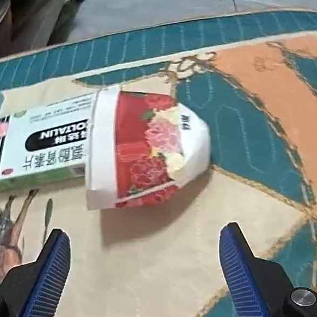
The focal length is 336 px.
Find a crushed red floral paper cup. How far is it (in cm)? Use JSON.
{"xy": [146, 151], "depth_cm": 21.0}
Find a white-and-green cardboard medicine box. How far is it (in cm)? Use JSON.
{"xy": [37, 151], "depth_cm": 25.4}
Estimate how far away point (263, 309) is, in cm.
7.3
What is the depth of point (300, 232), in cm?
18.7
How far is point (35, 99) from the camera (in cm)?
31.7
